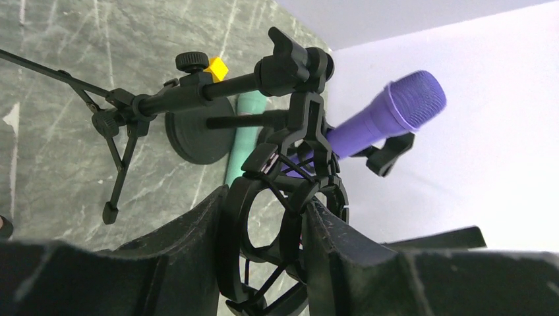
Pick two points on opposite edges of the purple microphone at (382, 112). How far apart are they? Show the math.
Actual size ≈ 4.0 cm
Endpoints: (373, 100), (399, 135)
Apparent size = √((399 − 373)² + (135 − 100)²) = 44 px
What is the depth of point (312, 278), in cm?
8.6
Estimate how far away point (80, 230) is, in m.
0.284
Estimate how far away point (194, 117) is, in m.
0.378
